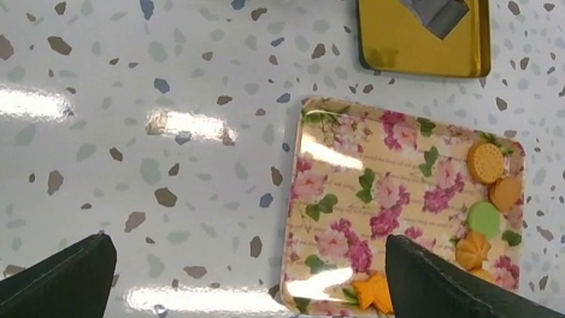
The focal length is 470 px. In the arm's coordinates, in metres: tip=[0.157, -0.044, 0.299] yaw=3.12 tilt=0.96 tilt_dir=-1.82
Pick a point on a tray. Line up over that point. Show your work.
Tray: pixel (395, 43)
Spot straight below the gripper: (157, 217)
Gap right in the picture ≈ 0.253 m
Gap up in the picture ≈ 0.192 m
Picture right, in the arm's axes = (cos(yaw), sin(yaw)) = (cos(3.12), sin(3.12)) = (-1.000, 0.022)
Picture up, in the arm's axes = (-sin(yaw), cos(yaw)) = (-0.022, -1.000)
Move = gap right × picture right + gap up × picture up = 0.253 × (-1.000, 0.022) + 0.192 × (-0.022, -1.000) = (-0.257, -0.186) m
Goal = tip + move = (0.157, -0.044) + (-0.257, -0.186) = (-0.100, -0.230) m
Length of the move = √((-0.257)² + (-0.186)²) = 0.317 m
Lined up before moving (within 0.02 m)? 0.317 ≥ 0.02, so no
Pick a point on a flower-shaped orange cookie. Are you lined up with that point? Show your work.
Flower-shaped orange cookie: pixel (375, 288)
Spot straight below the gripper: (157, 217)
Gap right in the picture ≈ 0.216 m
Gap up in the picture ≈ -0.072 m
Picture right, in the arm's axes = (cos(yaw), sin(yaw)) = (cos(3.12), sin(3.12)) = (-1.000, 0.022)
Picture up, in the arm's axes = (-sin(yaw), cos(yaw)) = (-0.022, -1.000)
Move = gap right × picture right + gap up × picture up = 0.216 × (-1.000, 0.022) + (-0.072) × (-0.022, -1.000) = (-0.214, 0.077) m
Goal = tip + move = (0.157, -0.044) + (-0.214, 0.077) = (-0.057, 0.033) m
Length of the move = √((-0.214)² + 0.077²) = 0.227 m
Lined up (within 0.02 m)? 0.227 ≥ 0.02, so no
